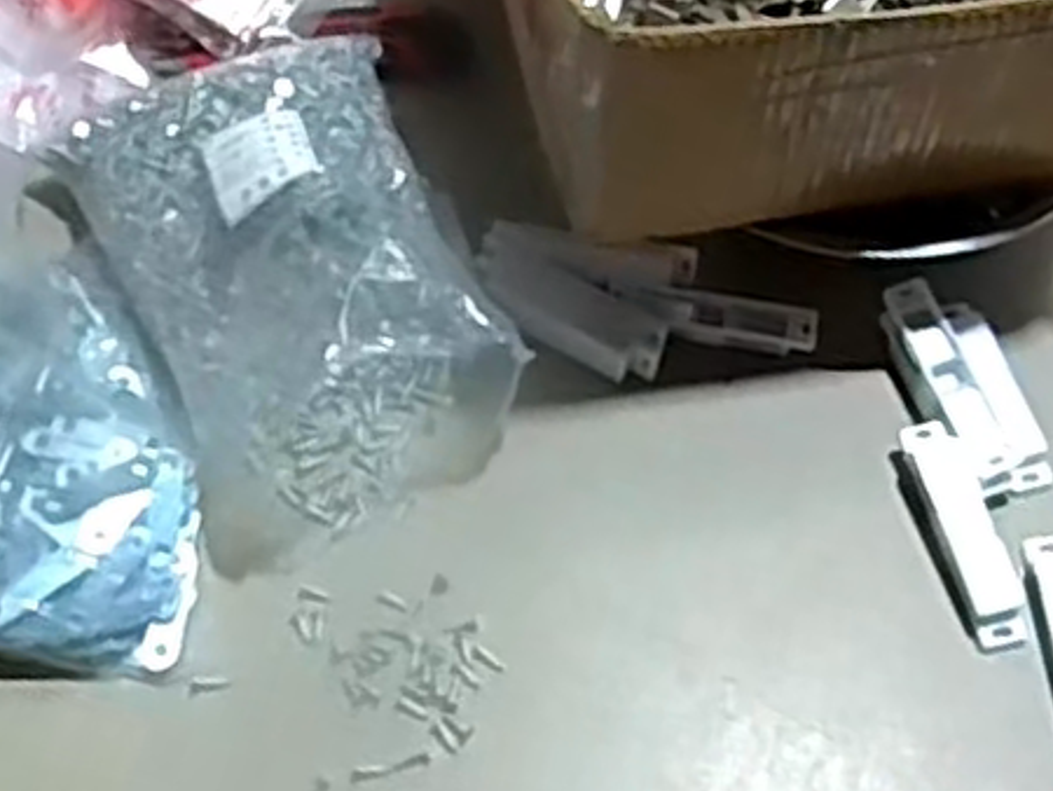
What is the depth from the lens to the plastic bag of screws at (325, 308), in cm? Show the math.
Opposite edges: (185, 74), (386, 509)
Real size across the view ≈ 20.2 cm
Size in the image = √((386 − 185)² + (509 − 74)²) = 479 px
Focal length ≈ 1470 px
Distance = focal length × real size ÷ size in the image = 1470 × 20.2 ÷ 479 = 62.0 cm
